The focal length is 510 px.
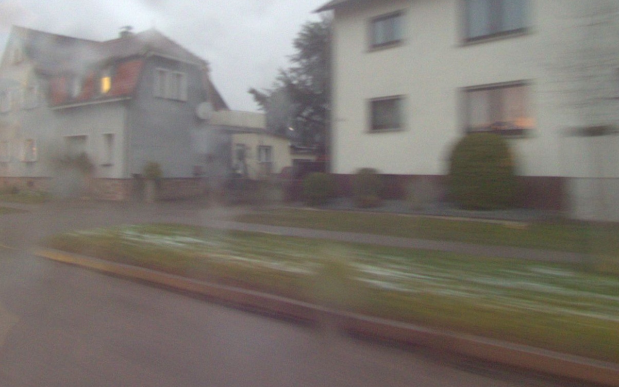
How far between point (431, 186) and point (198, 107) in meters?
13.5

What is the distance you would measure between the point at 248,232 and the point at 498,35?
9361 mm

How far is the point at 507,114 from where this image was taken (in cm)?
1520

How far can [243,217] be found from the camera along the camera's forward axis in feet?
49.7

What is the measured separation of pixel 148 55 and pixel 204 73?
3.70m

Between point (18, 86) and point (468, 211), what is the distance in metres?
25.5

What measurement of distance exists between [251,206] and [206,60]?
933 cm

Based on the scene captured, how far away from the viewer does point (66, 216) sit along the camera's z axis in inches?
630

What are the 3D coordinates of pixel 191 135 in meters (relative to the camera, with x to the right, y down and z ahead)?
(-5.93, -2.80, 25.30)

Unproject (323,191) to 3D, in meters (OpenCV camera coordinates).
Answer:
(0.42, -0.06, 16.30)

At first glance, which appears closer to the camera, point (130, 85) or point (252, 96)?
point (130, 85)

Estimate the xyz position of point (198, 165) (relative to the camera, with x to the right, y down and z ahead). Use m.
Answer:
(-5.69, -1.37, 25.74)

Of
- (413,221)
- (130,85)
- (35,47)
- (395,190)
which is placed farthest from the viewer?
(35,47)

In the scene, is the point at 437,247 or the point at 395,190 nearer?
the point at 437,247

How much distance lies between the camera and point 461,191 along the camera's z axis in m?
13.7

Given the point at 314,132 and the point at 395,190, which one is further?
the point at 314,132

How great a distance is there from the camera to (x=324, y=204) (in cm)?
1648

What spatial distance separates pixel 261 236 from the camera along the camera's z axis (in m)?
10.5

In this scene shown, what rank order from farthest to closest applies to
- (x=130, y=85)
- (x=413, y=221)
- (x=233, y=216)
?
(x=130, y=85), (x=233, y=216), (x=413, y=221)

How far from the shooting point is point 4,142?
93.1 ft

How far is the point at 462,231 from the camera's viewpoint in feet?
39.1

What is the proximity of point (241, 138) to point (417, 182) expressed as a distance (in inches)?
797

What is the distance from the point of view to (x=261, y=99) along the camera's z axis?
4373cm
